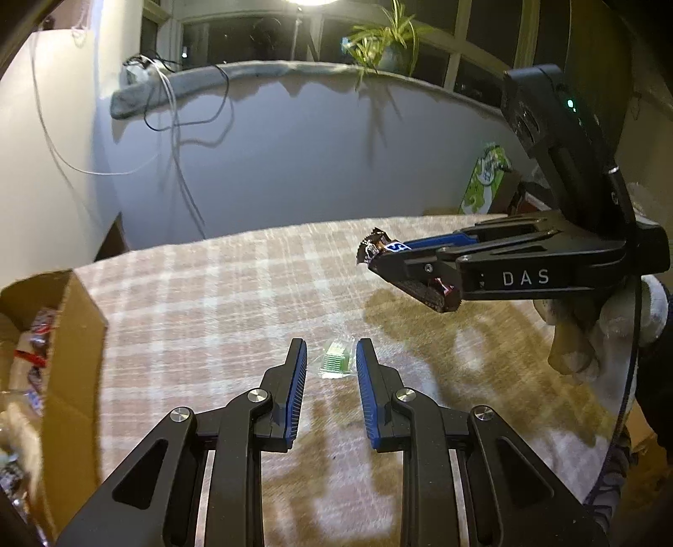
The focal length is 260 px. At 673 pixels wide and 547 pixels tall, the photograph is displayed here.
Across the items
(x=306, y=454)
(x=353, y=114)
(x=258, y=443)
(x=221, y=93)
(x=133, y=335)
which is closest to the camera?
(x=258, y=443)

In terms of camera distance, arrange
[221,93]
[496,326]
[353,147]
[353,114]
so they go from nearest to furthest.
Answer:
[496,326], [221,93], [353,114], [353,147]

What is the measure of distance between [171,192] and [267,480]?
2.170 feet

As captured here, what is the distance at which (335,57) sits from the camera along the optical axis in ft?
1.512

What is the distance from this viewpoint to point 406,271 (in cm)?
15.5

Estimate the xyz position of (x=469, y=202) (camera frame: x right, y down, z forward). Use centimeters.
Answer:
(49.8, -27.8, 81.3)

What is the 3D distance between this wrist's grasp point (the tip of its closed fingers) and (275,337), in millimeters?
70

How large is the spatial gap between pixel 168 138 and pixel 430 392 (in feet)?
2.202

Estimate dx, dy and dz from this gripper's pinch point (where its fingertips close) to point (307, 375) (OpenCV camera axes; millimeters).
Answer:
(-17, 31, 38)

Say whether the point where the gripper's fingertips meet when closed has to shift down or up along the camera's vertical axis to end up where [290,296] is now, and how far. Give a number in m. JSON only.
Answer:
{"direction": "up", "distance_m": 0.020}

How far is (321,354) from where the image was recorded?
181mm

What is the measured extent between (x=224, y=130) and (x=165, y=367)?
1.784ft

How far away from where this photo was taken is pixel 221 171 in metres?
0.556

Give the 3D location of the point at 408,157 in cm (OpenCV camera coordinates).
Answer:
(22.7, -36.1, 68.5)

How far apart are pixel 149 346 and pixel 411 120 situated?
0.758 m

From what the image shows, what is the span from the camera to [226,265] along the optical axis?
0.758ft

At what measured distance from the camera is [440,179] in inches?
30.45

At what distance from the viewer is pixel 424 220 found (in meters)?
0.328

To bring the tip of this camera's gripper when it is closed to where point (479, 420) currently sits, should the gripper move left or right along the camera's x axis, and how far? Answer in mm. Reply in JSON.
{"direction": "right", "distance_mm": 43}

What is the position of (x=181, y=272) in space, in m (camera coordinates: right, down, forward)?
(-0.144, -0.007, 0.218)

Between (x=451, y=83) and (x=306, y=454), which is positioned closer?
(x=306, y=454)

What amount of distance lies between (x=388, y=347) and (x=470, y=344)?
0.255 feet

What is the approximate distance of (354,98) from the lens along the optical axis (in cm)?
52.5

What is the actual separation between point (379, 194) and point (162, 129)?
24.93 inches

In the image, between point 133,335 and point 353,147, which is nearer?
point 133,335

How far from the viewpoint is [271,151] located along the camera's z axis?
0.566m
